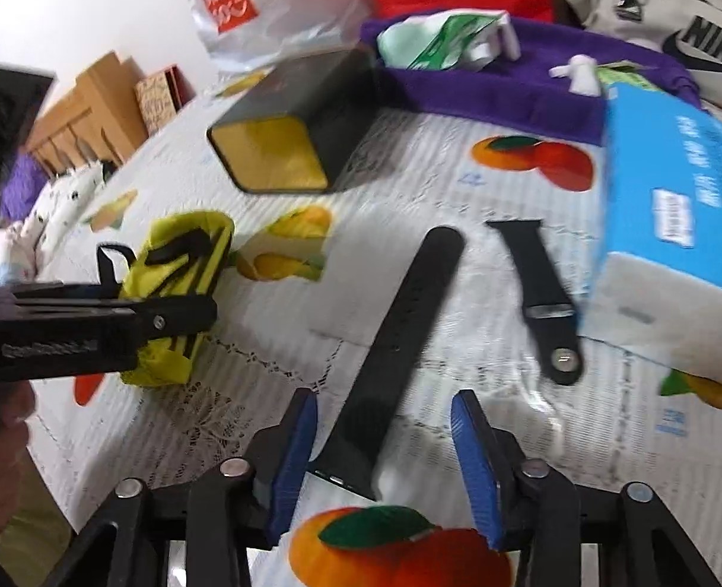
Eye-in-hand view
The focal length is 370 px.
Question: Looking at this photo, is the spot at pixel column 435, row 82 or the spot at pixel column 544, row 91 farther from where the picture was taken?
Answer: spot at pixel column 435, row 82

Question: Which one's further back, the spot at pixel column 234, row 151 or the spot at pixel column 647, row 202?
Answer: spot at pixel column 234, row 151

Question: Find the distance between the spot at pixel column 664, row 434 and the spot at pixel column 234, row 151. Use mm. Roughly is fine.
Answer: 282

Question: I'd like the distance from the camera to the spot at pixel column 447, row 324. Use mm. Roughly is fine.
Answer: 156

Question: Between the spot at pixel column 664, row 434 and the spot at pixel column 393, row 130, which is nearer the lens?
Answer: spot at pixel column 664, row 434

